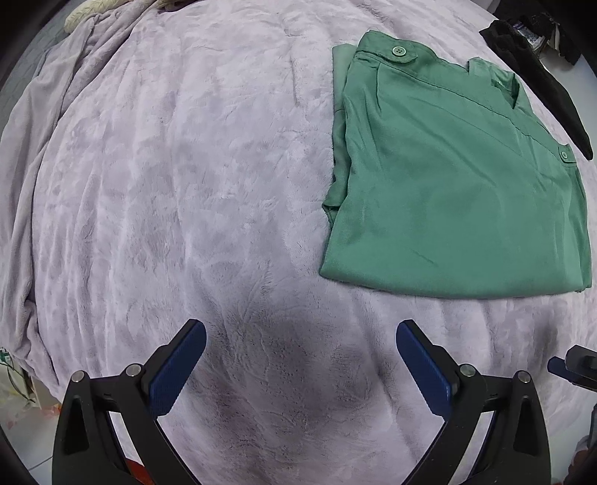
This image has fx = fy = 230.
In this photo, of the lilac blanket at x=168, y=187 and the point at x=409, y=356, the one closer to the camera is the point at x=409, y=356.
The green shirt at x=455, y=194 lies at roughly 0.172 m from the camera.
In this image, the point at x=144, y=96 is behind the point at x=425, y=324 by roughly 0.036 m.
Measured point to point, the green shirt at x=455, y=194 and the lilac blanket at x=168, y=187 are 0.265 m apart.
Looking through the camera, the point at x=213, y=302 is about 0.164 m away.
